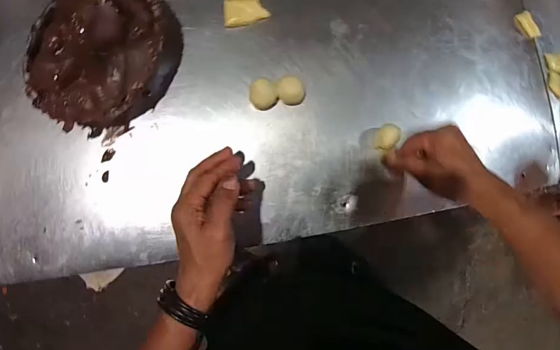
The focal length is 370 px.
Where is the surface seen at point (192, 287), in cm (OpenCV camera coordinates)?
(-8.0, 9.9, 31.9)

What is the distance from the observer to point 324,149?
45.5 centimetres

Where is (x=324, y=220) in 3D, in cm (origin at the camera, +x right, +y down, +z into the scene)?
(5.5, 5.6, 45.5)

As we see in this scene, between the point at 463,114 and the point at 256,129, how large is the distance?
29.0 centimetres

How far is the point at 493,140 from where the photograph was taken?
1.574ft

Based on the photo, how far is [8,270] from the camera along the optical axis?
406 mm

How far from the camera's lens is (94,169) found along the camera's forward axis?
1.392 ft

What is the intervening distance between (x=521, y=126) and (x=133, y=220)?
1.877 ft

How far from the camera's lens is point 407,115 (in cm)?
46.5

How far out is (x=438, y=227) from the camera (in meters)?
1.273

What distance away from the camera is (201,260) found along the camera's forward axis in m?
0.320

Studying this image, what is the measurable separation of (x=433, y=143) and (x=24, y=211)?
0.512m

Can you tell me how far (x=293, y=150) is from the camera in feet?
1.481

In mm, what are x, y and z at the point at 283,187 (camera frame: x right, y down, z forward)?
(5, 15, 449)

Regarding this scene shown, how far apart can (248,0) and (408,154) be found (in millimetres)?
280

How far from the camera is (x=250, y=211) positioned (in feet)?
1.448
